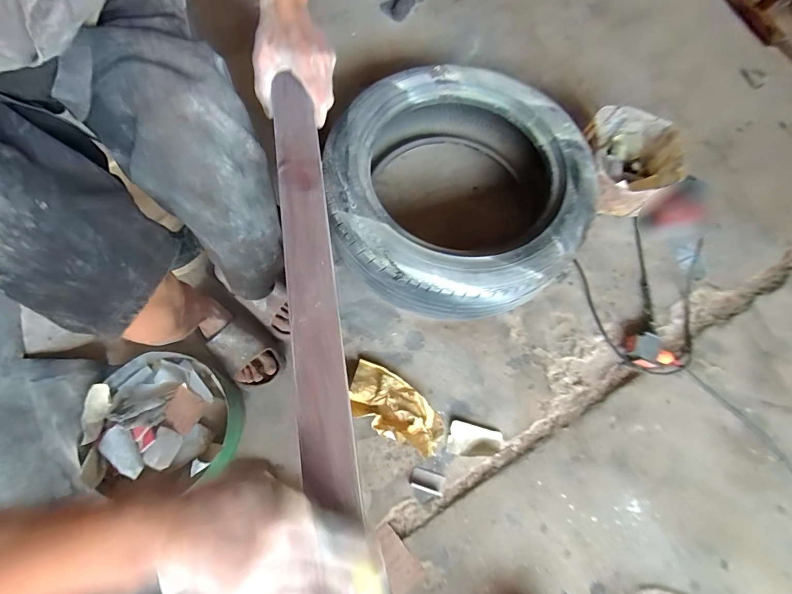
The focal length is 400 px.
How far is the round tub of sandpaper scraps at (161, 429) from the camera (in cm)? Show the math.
Opposite edges: (80, 421), (244, 421)
Real size: about 32.0 cm
Apparent size = 244 - 80 = 164 px
Depth = focal length * real size / apparent size = 400 * 32.0 / 164 = 78.0 cm
